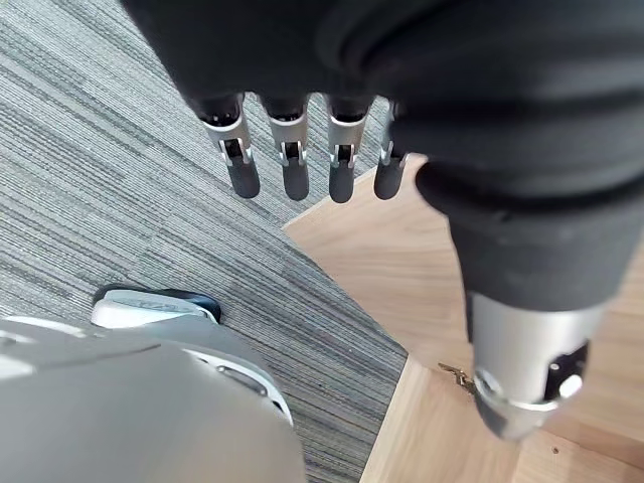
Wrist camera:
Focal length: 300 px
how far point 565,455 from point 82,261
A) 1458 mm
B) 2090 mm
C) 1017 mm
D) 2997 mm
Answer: C
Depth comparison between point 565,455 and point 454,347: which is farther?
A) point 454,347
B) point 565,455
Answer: B
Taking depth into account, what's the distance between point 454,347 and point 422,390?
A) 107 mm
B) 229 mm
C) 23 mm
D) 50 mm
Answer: B
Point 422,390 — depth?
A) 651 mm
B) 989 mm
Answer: A
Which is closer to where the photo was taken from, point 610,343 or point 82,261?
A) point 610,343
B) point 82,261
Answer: A
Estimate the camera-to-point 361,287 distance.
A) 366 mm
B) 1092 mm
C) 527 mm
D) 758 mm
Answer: C
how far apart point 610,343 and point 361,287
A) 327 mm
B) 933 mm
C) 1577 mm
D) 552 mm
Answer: A
